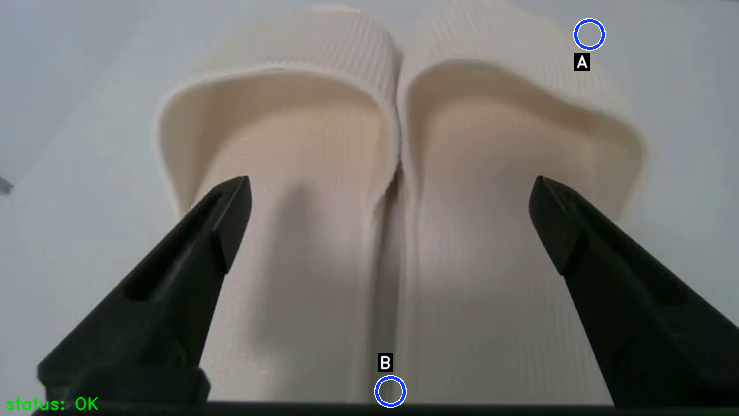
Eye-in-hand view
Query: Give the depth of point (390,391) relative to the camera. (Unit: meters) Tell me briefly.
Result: Depth: 0.153 meters.
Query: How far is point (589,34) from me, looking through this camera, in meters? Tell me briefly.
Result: Looks like 0.269 meters.
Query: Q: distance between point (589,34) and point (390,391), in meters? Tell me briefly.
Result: 0.276 meters or so.
